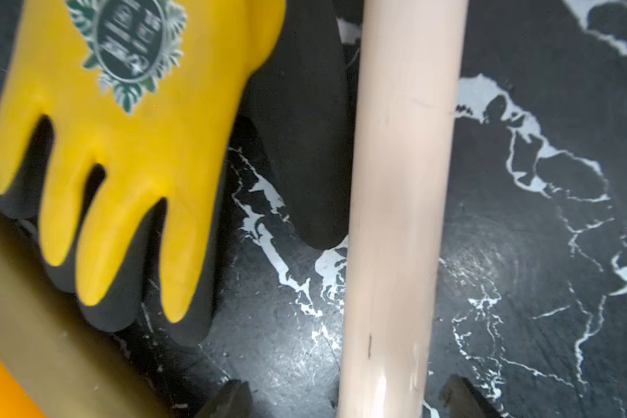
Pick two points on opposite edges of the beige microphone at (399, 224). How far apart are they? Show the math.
Physical size ≈ 3.1 cm
Opposite edges: (349, 220), (442, 228)
Apparent size = sqrt((442 - 349)^2 + (228 - 220)^2) = 93 px
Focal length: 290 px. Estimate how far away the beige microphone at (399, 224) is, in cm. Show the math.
Distance = focal length * physical size / apparent size = 290 * 3.1 / 93 = 9.7 cm
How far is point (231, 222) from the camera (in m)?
0.13
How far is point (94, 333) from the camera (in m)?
0.14
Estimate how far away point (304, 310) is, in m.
0.14
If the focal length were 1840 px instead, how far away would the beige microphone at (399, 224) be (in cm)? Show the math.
Distance = focal length * physical size / apparent size = 1840 * 3.1 / 93 = 61.3 cm
